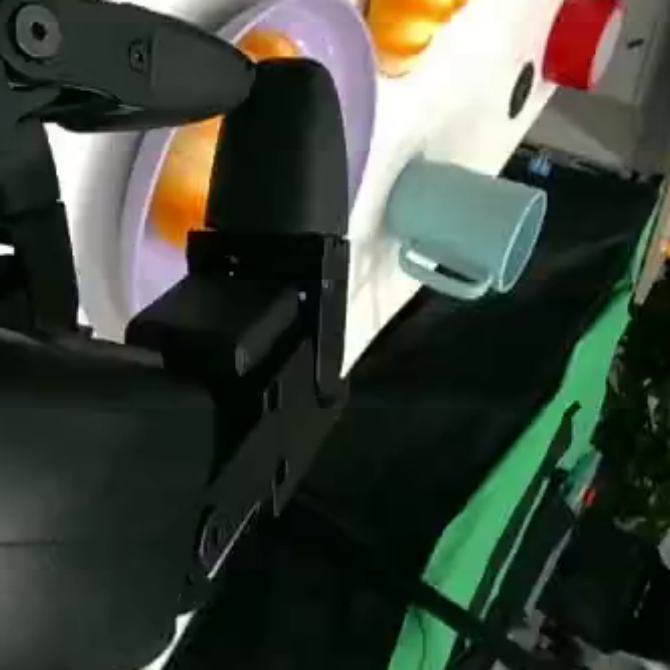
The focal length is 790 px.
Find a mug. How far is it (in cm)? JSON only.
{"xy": [469, 226], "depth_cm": 54.5}
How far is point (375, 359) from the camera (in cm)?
100.1
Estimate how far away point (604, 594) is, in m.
2.858
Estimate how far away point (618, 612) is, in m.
2.811
